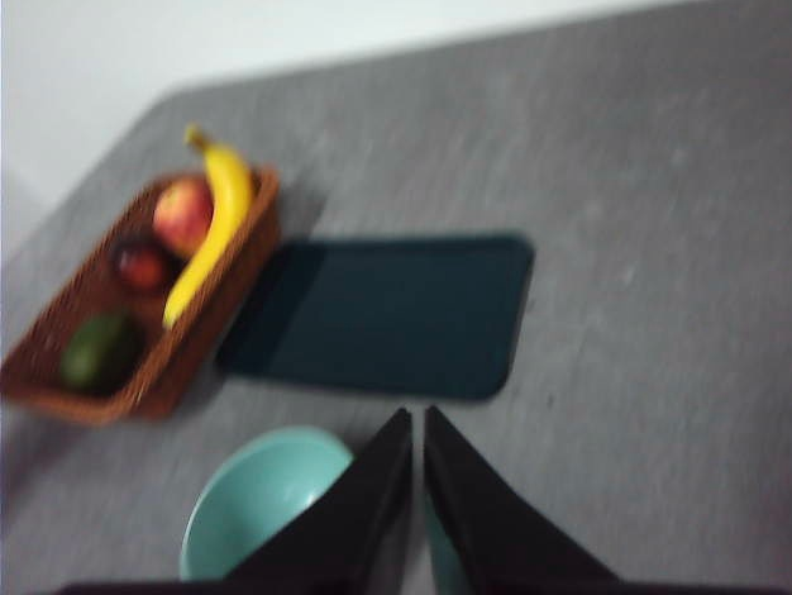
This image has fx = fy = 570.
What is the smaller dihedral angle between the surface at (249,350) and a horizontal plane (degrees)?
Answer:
2 degrees.
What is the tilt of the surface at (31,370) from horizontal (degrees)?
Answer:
78 degrees.
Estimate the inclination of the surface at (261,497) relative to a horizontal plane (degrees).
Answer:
61 degrees.
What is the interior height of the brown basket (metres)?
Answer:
0.057 metres.
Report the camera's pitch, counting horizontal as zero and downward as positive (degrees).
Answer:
46 degrees.
